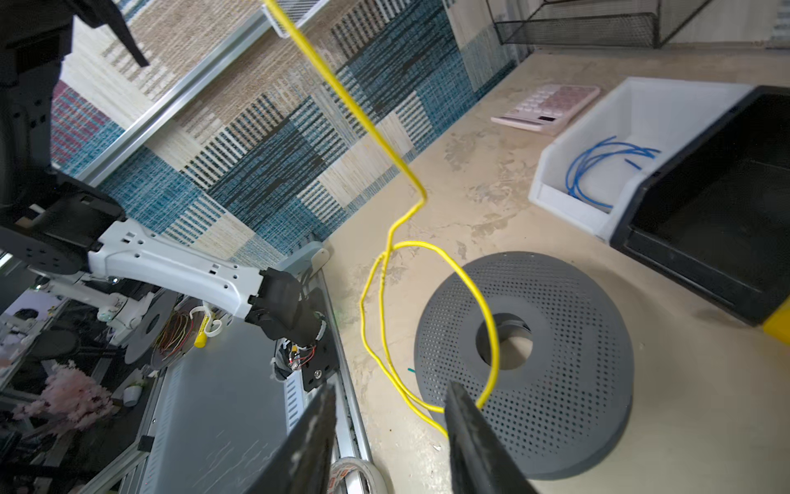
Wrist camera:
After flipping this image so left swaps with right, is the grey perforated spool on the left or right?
left
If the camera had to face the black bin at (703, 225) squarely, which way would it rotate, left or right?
right
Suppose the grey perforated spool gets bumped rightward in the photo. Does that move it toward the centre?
no
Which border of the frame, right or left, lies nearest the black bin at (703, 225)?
right
